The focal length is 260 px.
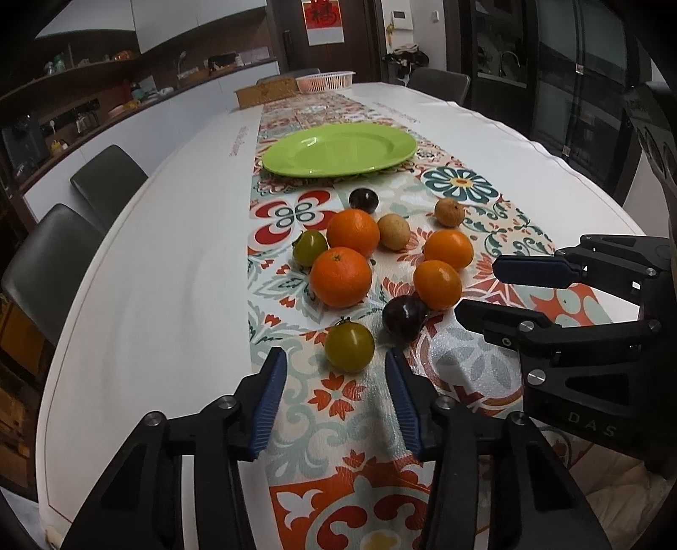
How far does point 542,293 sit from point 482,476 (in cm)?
14.3

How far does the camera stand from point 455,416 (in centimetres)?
6.7

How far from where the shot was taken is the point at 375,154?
1.062 ft

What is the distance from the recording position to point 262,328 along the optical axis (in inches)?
6.80

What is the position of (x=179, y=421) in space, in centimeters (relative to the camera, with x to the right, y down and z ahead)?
(-5.3, 4.5, 6.8)

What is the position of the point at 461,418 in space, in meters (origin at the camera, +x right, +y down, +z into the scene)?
(0.039, 0.040, 0.066)

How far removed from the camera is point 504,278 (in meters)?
0.137

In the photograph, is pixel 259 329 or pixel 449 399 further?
pixel 259 329

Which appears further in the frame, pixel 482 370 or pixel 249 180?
pixel 249 180

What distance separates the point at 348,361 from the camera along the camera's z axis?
134mm

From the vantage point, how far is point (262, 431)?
0.242 ft

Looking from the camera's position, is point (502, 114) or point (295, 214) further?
point (502, 114)

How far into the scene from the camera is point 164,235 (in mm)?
276

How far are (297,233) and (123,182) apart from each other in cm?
108.2

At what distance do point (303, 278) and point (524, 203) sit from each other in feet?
0.880

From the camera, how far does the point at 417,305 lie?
0.477 ft

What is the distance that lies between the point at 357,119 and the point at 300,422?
0.564m
